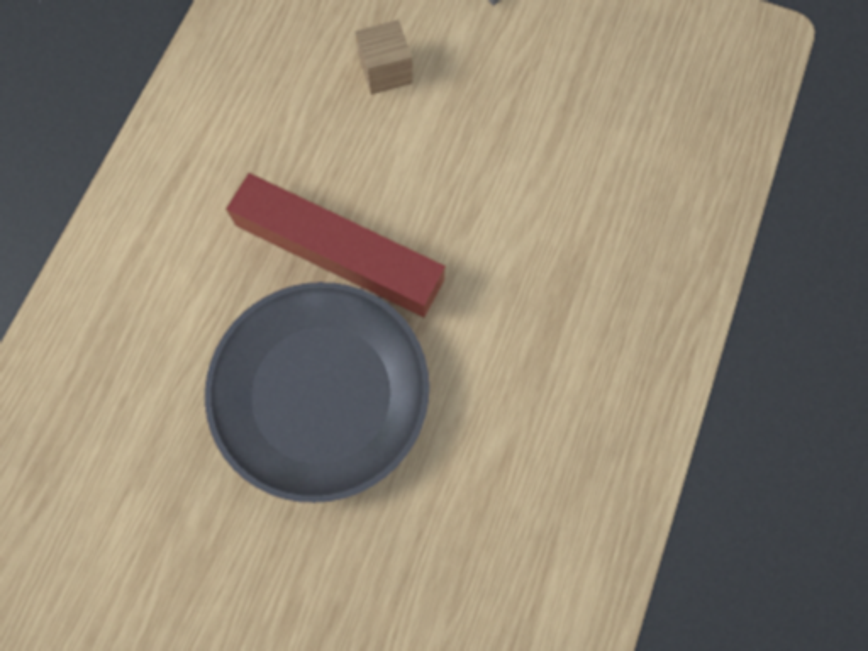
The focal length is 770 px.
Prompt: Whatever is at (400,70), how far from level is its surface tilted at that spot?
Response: about 90 deg

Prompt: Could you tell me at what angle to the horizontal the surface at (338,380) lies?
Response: about 0 deg

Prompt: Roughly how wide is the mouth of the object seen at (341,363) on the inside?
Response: about 110 millimeters

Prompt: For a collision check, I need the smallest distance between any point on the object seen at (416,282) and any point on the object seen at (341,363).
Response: about 5 millimeters

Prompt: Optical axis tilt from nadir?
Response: about 16 deg

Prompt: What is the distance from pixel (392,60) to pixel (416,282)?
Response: about 135 millimeters

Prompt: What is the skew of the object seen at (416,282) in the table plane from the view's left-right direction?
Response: about 27 deg

